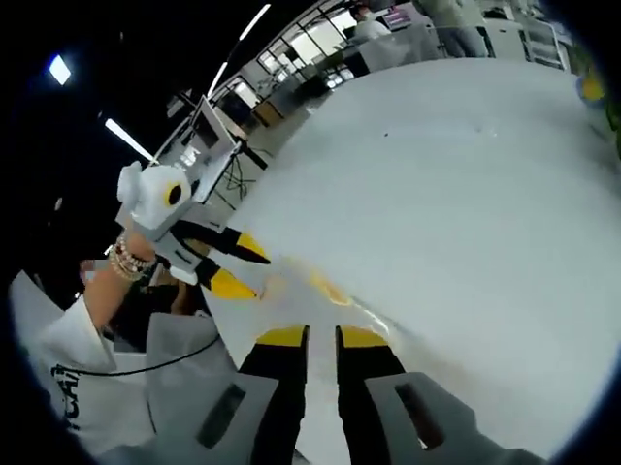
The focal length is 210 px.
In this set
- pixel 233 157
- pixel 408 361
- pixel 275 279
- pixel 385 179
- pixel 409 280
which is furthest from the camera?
pixel 233 157

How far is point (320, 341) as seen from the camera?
264 mm

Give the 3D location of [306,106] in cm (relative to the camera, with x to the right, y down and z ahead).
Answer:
(-25.4, -281.9, 380.6)

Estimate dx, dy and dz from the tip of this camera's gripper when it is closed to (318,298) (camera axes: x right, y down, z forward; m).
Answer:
(-0.010, 0.041, 0.178)

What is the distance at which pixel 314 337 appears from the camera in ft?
0.892

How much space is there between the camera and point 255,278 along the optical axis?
434 mm

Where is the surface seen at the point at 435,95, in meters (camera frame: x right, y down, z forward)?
(0.325, -0.391, 0.400)

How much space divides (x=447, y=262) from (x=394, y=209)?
4.86 inches

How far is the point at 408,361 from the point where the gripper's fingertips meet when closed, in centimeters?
13.6

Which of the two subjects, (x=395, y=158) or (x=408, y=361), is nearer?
(x=408, y=361)

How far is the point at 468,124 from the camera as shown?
288mm

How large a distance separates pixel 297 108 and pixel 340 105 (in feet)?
13.442

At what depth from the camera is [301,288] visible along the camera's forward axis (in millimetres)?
339

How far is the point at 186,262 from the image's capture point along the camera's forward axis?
189mm

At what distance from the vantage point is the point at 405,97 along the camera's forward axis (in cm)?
47.9

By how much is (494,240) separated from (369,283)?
181mm

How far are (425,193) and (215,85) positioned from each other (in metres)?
5.552

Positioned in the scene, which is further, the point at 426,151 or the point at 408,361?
the point at 426,151

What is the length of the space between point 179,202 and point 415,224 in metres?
0.309

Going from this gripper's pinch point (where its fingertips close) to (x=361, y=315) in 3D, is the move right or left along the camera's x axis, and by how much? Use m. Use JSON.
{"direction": "right", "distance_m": 0.046}

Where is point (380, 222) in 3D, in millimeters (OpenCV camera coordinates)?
(98, -22, 311)

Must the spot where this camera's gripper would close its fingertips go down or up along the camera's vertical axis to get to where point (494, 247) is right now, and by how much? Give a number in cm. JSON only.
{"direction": "up", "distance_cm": 4.1}

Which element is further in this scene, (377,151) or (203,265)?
(377,151)

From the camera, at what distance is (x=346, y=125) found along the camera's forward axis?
57.5 cm

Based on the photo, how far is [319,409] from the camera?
202 millimetres

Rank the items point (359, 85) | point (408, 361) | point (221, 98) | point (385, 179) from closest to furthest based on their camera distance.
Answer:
point (408, 361)
point (385, 179)
point (359, 85)
point (221, 98)

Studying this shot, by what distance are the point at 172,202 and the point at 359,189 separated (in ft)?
1.036
